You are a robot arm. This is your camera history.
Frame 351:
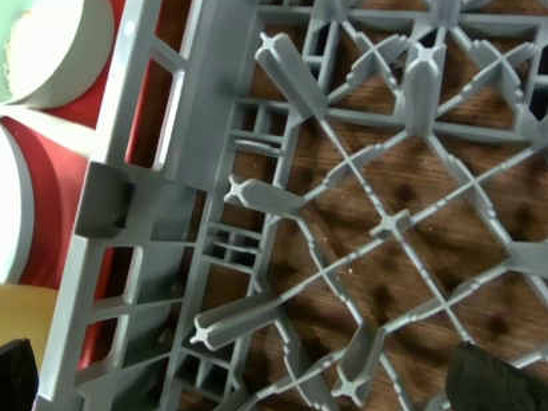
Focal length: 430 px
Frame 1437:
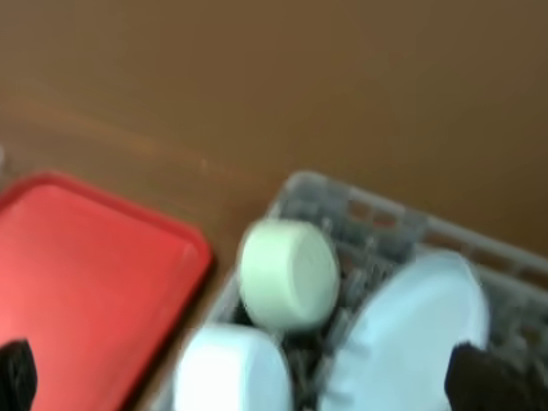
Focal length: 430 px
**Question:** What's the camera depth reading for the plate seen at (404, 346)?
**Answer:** Roughly 0.393 meters.

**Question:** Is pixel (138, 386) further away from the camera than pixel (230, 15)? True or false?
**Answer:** False.

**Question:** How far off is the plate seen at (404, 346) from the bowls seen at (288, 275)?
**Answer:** Roughly 0.120 meters.

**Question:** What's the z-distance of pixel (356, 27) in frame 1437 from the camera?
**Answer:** Roughly 0.494 meters.

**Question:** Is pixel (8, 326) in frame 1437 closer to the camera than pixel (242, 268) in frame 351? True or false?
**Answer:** False.

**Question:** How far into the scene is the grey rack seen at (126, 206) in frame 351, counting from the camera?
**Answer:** Roughly 0.182 meters.

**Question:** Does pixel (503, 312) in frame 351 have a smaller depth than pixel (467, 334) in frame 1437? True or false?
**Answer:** True.

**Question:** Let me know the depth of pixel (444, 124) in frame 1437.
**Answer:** Roughly 0.537 meters.

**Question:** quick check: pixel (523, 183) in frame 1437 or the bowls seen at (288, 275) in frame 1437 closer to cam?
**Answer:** The bowls seen at (288, 275) in frame 1437.

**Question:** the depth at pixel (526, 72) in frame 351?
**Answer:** Roughly 0.200 meters.

